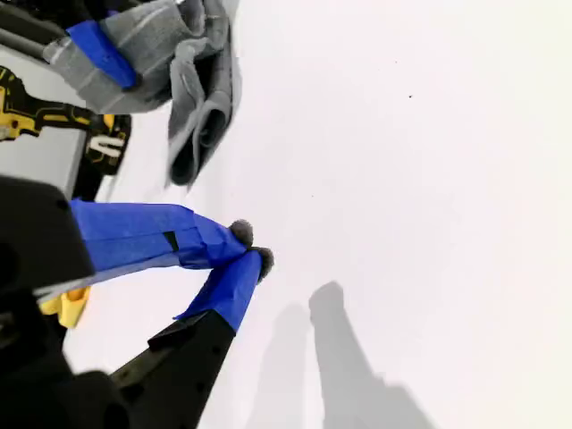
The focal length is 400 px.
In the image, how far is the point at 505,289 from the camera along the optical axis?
10.0 centimetres

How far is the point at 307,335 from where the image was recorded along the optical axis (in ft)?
0.513

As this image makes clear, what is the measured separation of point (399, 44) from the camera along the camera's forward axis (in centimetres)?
15.1

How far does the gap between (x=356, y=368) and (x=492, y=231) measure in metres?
0.062

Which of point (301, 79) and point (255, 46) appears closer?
point (301, 79)

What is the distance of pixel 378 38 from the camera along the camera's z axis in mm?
162

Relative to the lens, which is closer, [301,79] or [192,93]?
[301,79]

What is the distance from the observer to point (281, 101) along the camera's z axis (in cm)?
21.8

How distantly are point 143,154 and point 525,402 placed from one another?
19.19 inches

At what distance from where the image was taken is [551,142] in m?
0.099

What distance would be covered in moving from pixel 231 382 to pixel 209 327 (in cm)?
11.0

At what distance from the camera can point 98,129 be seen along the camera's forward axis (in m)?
0.616

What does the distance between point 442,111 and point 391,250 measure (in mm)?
47

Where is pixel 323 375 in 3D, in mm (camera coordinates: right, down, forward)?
(13, 58, 144)

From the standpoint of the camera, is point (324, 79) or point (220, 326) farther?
point (324, 79)

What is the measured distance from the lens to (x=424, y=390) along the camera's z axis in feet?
0.366

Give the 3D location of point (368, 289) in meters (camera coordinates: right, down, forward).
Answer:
(0.027, 0.025, 0.136)

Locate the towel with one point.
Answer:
[192,80]
